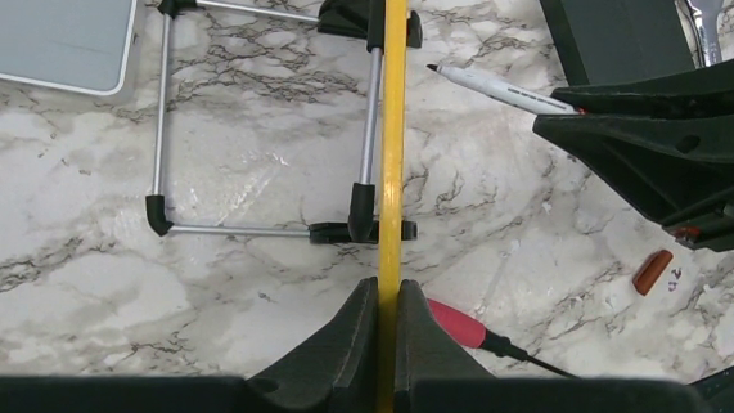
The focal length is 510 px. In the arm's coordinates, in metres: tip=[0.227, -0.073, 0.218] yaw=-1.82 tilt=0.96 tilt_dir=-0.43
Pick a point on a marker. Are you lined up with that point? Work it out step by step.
Marker: at (501, 91)
Spot straight below the gripper: (326, 274)
Offset right in the picture: about 0.076 m
Offset up in the picture: about 0.095 m
Picture right, in the arm's axes = (cos(yaw), sin(yaw)) = (cos(-1.82), sin(-1.82)) = (-0.247, -0.969)
Picture up, in the arm's axes = (-sin(yaw), cos(yaw)) = (0.969, -0.247)
Move = offset right * picture right + offset up * picture up = 0.076 * (-0.247, -0.969) + 0.095 * (0.969, -0.247) = (0.073, -0.097) m
Target = tip + move = (0.227, -0.073) + (0.073, -0.097) = (0.300, -0.170) m
Length of the move = sqrt(0.073^2 + (-0.097)^2) = 0.121 m
Lined up (within 0.02 m)? 0.121 >= 0.02, so no
